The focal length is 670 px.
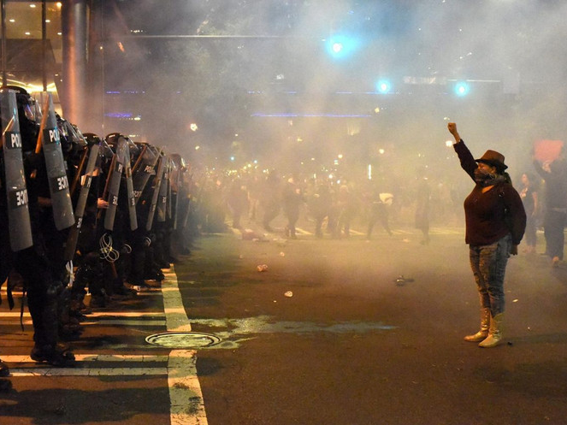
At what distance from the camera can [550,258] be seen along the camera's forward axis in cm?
1193

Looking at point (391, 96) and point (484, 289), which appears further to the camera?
point (391, 96)

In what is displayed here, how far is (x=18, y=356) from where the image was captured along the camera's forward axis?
4946 mm

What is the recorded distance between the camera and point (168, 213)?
32.4 ft

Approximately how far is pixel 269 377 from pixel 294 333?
1.41 meters

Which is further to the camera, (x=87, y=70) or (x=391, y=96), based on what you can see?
(x=391, y=96)

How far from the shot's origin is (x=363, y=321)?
21.4ft

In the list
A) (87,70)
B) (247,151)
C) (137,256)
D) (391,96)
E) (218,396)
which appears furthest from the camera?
(247,151)

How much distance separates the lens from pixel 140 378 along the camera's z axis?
4.45m

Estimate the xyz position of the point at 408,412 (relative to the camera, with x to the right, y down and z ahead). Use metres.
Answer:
(0.72, 1.15, 3.90)

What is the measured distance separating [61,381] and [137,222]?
3896 millimetres

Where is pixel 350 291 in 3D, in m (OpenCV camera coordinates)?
(0.83, 0.98, 8.43)

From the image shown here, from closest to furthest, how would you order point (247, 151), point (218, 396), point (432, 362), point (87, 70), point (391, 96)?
point (218, 396), point (432, 362), point (87, 70), point (391, 96), point (247, 151)

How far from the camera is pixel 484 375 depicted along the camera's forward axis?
186 inches

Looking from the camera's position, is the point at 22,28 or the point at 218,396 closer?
the point at 218,396

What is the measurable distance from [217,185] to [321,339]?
15781 mm

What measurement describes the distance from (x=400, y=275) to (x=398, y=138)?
65.4ft

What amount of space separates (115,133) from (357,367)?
3.96m

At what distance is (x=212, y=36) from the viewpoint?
13.1 m

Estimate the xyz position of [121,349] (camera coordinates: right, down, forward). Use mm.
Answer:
(-1286, 1083, 5287)

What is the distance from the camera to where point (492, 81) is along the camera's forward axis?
15.3m

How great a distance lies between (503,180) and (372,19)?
31.8ft

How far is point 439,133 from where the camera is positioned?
27.6m
